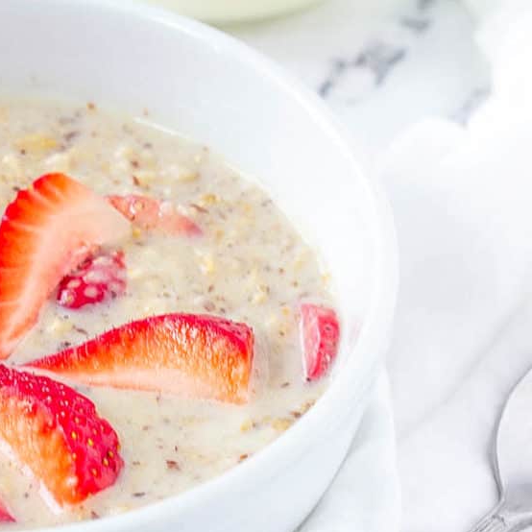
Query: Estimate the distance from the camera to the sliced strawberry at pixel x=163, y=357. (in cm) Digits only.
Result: 38.5
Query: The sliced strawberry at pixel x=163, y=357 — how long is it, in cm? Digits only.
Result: 3.6
